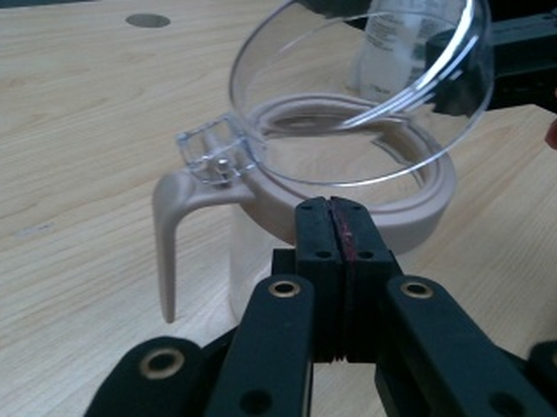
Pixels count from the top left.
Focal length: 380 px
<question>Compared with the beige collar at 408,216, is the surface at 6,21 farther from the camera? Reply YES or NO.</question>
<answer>YES</answer>
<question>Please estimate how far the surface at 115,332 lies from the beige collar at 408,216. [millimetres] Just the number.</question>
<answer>139</answer>
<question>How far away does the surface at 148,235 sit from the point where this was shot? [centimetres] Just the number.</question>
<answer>21.3</answer>
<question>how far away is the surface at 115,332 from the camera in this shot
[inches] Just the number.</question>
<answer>6.7</answer>
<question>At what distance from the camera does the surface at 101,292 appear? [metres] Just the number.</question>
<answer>0.184</answer>
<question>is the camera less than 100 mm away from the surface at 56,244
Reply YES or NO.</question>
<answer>NO</answer>
